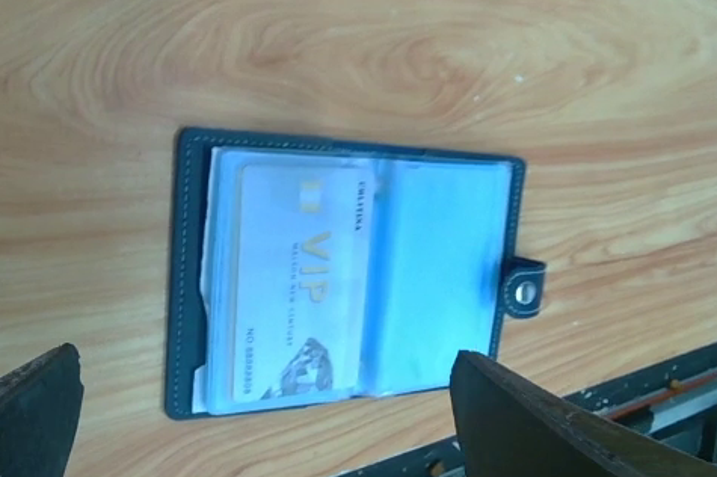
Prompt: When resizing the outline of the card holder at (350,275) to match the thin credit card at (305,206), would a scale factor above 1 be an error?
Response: yes

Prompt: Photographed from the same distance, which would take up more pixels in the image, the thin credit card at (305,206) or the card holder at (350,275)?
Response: the card holder

